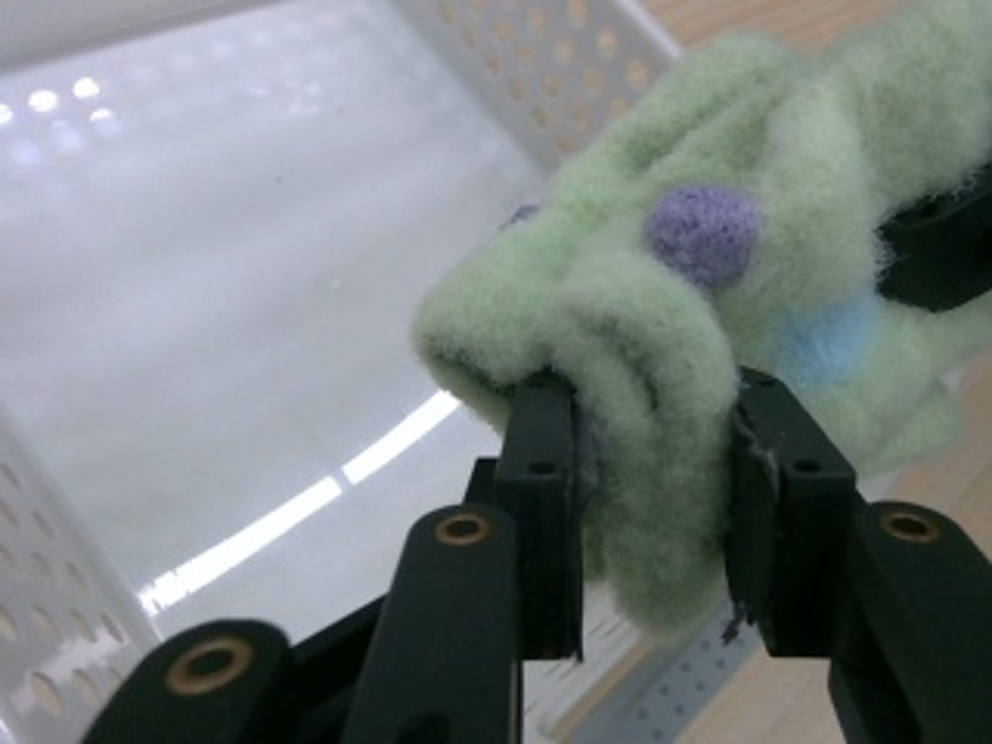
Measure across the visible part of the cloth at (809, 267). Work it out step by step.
Physical size ≈ 8.6 cm
Edges: (661, 82), (943, 436)
Size in the image = √((943 - 661)² + (436 - 82)²) = 453 px
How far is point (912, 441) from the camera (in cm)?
13.0
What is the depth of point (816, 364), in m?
0.095
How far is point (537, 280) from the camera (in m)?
0.091
